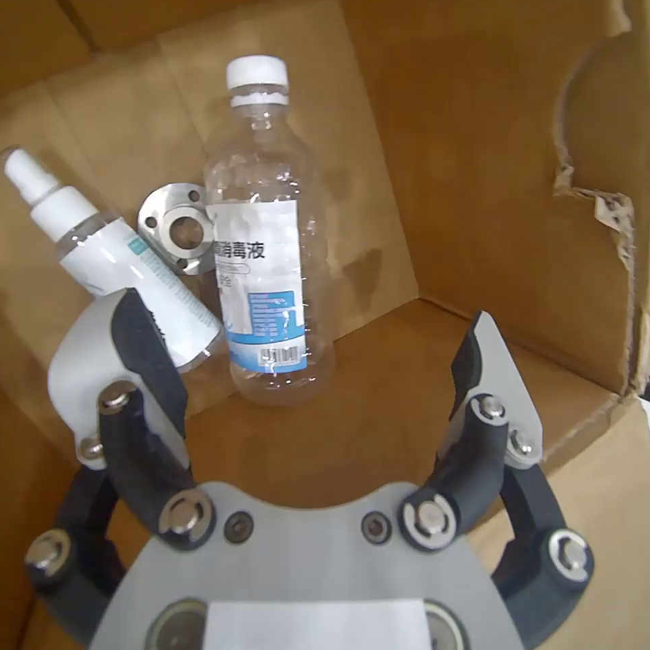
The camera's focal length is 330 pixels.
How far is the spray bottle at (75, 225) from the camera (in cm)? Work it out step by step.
Actual size ≈ 14.8 cm
Opposite edges: (5, 153), (205, 358)
Size in pixels = sqrt((205 - 5)^2 + (358 - 153)^2) = 286 px
Depth = focal length * actual size / size in pixels = 330 * 14.8 / 286 = 17.1 cm
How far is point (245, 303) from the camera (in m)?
0.18
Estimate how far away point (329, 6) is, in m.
0.20
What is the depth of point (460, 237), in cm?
19.8
